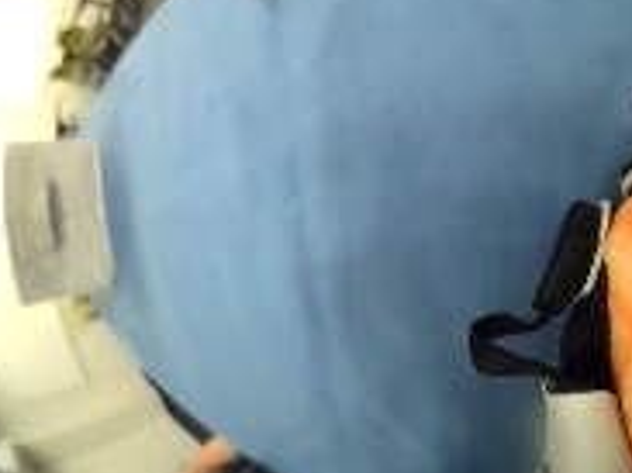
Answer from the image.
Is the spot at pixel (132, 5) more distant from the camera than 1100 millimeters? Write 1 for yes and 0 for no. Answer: 1
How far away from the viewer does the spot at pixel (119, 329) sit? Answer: 411 millimeters
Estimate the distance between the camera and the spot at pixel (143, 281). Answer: 273 millimeters
